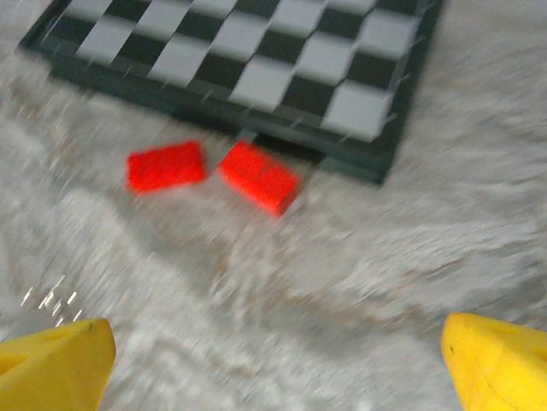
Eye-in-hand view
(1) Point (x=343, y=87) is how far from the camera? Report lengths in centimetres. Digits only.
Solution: 26.5
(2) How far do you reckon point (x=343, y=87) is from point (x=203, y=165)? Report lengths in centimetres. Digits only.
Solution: 13.2
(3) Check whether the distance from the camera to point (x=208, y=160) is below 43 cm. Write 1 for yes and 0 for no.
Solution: 1
